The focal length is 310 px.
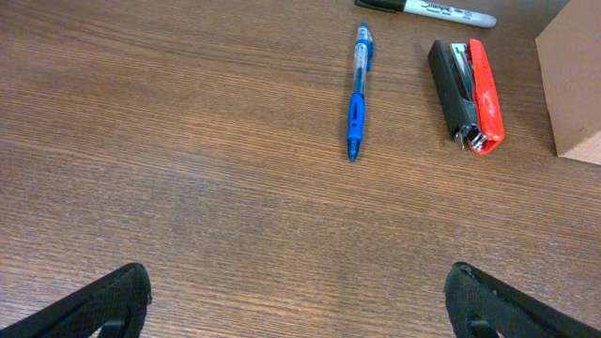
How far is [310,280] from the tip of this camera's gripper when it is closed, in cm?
8.9

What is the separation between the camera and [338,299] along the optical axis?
0.571ft

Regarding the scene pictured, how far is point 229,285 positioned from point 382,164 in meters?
0.128

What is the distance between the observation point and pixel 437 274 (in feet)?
0.600

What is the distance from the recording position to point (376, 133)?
22.8cm

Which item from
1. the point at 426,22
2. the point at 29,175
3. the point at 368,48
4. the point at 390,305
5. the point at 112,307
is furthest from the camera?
the point at 426,22

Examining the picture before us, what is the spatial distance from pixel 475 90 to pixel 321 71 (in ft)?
0.391

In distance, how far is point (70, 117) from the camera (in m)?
0.222

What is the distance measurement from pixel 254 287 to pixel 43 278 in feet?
0.392

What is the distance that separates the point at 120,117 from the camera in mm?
224

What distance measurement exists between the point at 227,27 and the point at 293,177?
6.35 inches

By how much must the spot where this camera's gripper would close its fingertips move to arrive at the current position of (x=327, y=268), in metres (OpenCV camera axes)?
(0.016, 0.025, 0.086)

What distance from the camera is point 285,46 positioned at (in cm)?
26.6

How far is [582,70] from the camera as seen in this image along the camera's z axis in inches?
8.65

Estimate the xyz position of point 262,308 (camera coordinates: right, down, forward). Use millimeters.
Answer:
(-22, 78, 170)

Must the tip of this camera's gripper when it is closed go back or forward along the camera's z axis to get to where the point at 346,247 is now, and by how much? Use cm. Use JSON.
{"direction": "forward", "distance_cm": 9.3}

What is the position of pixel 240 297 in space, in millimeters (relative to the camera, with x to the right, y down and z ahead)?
(-34, 72, 172)

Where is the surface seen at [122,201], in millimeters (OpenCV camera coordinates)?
(-115, 20, 195)

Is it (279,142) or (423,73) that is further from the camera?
(423,73)

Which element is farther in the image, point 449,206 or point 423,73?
point 423,73

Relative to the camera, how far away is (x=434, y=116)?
0.781 ft

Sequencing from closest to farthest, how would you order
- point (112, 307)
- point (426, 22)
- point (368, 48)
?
point (112, 307) < point (368, 48) < point (426, 22)

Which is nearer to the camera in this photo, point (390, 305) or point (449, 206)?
point (390, 305)

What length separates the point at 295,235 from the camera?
0.624 ft

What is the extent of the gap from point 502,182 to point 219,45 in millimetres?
248

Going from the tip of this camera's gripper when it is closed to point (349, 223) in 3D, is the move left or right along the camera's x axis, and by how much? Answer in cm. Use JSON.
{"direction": "right", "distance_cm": 3.2}

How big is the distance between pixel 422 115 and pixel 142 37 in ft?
0.807
